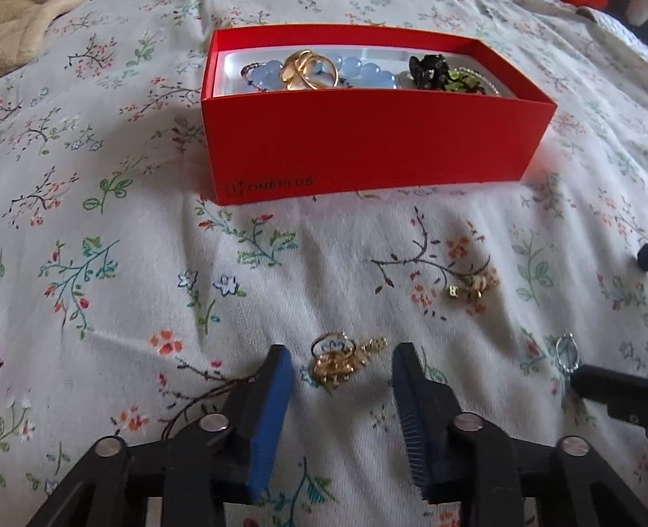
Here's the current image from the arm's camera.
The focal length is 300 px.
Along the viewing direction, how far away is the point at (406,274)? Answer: 14.7 cm
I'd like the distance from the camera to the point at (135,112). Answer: 20.2 cm
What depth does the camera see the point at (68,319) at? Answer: 11.9 cm
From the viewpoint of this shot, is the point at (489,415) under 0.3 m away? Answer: yes
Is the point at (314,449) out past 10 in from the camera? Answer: no
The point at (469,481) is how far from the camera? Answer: 6.0 cm
